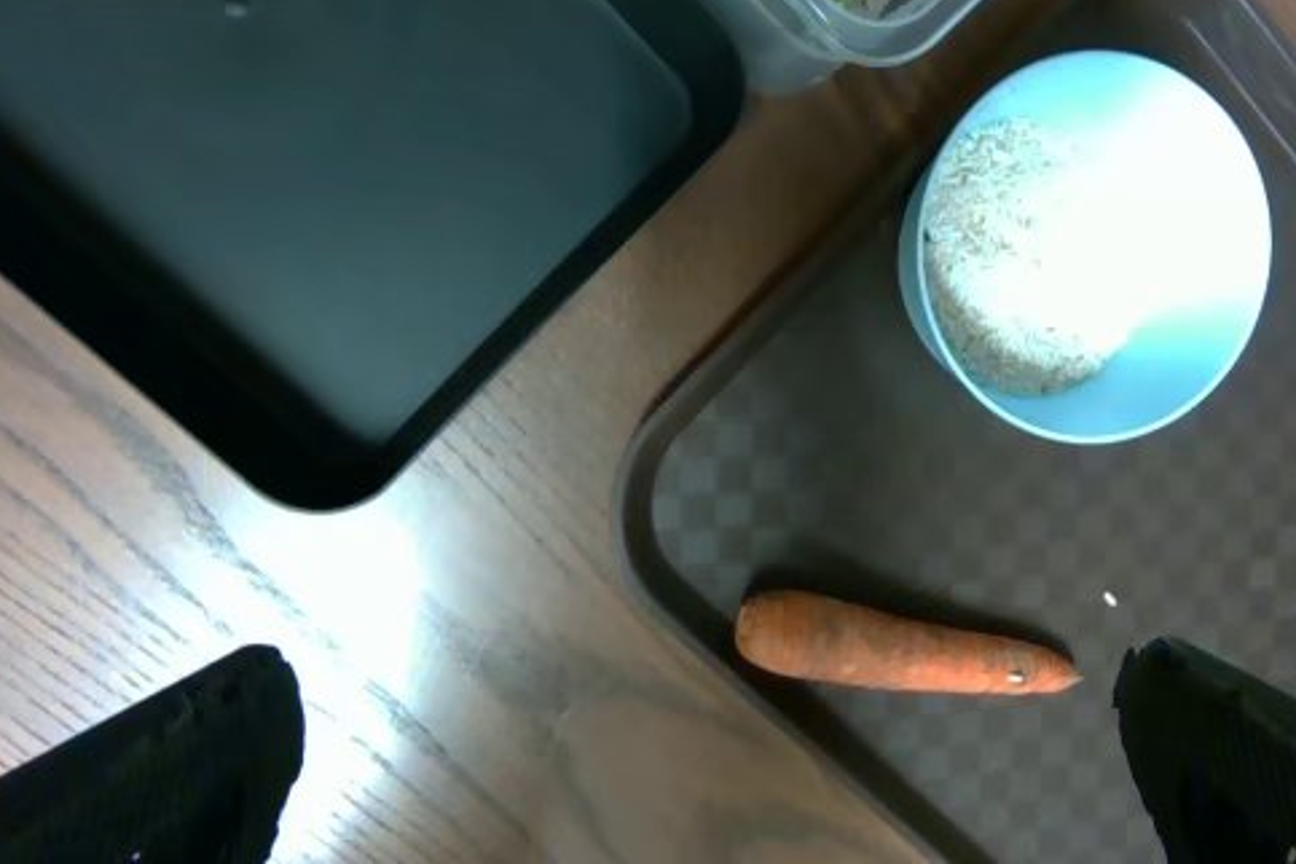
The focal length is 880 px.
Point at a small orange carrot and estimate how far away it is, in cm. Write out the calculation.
Pixel: (814, 637)
Opposite edges: (900, 687), (914, 622)
Size in pixels = √((914 - 900)² + (687 - 622)²) = 66 px
Actual size ≈ 2.2 cm
Distance = focal length · actual size / size in pixels = 880 · 2.2 / 66 = 29.3 cm
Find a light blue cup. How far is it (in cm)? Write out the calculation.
Pixel: (1165, 170)
Opposite edges: (983, 400), (1207, 92)
Size in pixels = √((1207 - 983)² + (400 - 92)²) = 381 px
Actual size ≈ 11.8 cm
Distance = focal length · actual size / size in pixels = 880 · 11.8 / 381 = 27.3 cm
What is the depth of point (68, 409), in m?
0.267
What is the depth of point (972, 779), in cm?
32.7
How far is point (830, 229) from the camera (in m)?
0.303
